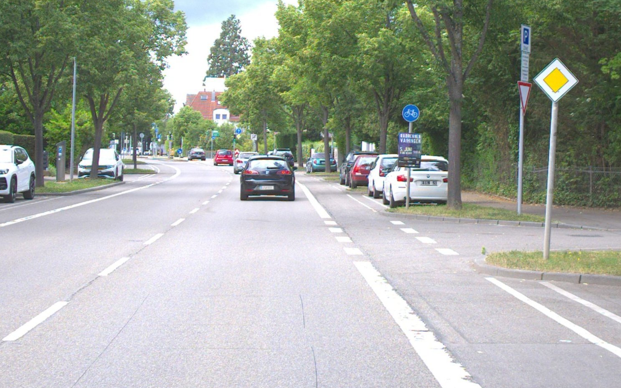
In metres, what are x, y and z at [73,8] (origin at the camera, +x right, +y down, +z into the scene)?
(-8.22, -6.41, 49.39)

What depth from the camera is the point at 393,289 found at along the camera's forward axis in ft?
52.9

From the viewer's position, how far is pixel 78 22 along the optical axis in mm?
46658

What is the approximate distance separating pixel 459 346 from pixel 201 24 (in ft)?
177

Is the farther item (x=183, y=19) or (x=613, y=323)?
(x=183, y=19)

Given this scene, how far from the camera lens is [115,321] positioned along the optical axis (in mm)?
12839

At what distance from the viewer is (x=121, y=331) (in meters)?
12.1

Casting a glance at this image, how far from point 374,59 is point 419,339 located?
134 ft

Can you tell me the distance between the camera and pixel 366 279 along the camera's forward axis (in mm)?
17455

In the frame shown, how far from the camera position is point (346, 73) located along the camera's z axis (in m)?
53.1

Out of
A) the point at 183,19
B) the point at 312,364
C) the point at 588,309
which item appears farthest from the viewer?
the point at 183,19

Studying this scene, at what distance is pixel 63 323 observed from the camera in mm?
12593

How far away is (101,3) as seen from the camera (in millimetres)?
49035

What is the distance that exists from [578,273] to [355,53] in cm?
3629

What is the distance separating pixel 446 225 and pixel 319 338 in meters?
18.7

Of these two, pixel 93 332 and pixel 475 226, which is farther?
pixel 475 226

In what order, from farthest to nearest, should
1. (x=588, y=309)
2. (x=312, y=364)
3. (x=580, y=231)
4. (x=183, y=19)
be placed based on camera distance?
(x=183, y=19) > (x=580, y=231) > (x=588, y=309) > (x=312, y=364)

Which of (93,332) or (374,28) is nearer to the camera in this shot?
(93,332)

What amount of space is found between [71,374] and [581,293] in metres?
7.62

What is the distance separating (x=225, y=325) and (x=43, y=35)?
36368 millimetres

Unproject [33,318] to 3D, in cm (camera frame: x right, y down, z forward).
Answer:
(-252, 112, 1295)

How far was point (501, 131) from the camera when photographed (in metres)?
49.1

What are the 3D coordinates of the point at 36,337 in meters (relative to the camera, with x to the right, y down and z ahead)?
(-2.24, 1.16, 11.66)
